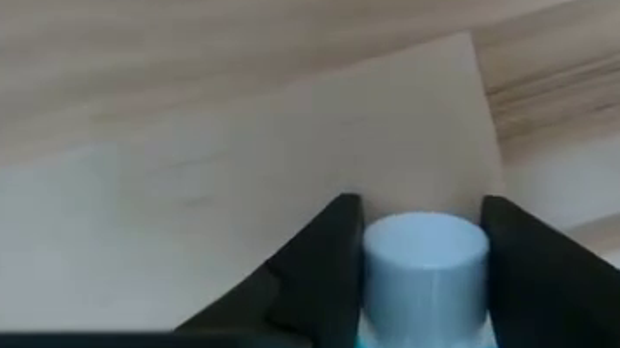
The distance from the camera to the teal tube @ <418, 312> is 8.9 centimetres.
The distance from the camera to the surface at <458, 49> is 8.8 centimetres.
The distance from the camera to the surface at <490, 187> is 9.5 centimetres.
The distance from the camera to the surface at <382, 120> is 9.2 centimetres.
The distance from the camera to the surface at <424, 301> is 8.8 centimetres.
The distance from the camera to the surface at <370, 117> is 9.2 centimetres.
